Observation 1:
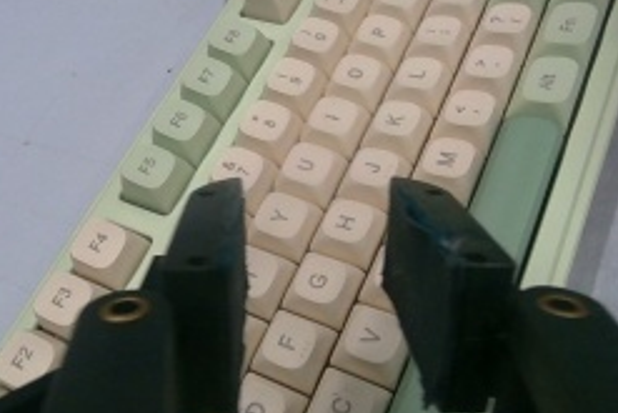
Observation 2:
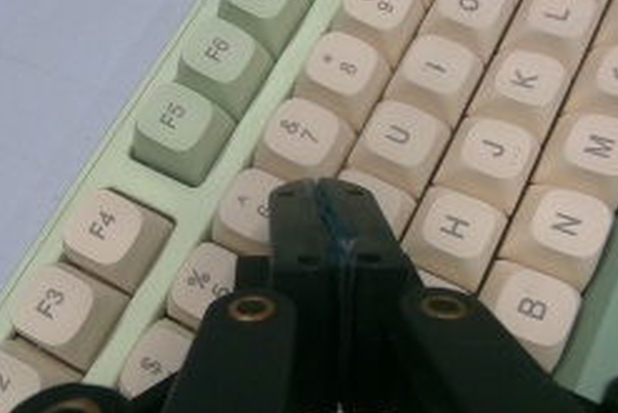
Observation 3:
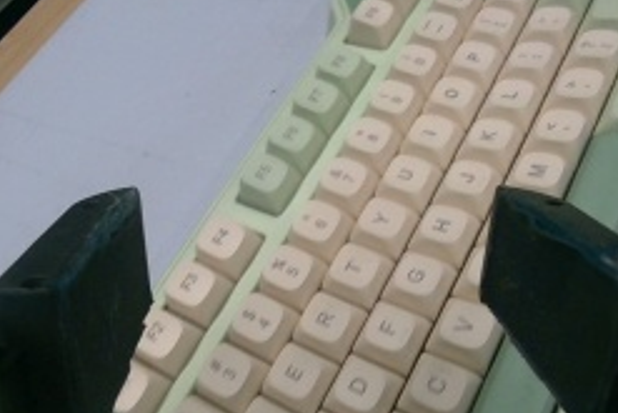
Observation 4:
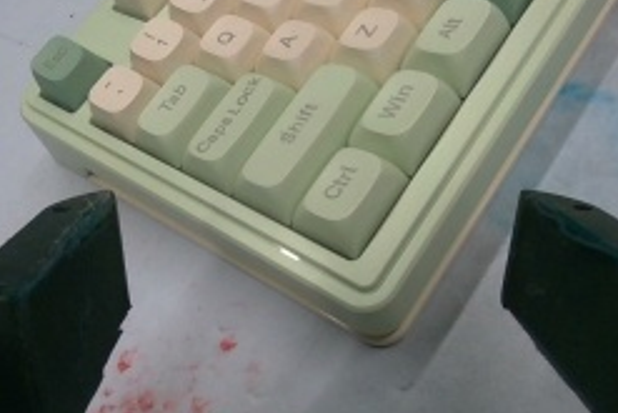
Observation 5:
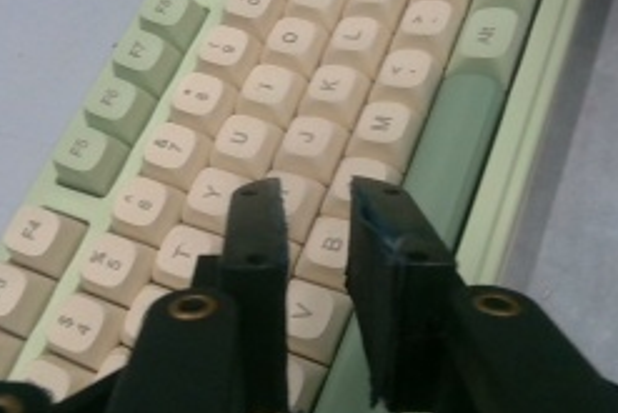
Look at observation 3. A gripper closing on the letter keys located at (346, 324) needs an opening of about 0.017 m.
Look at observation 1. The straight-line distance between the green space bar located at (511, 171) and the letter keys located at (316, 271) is 0.061 m.
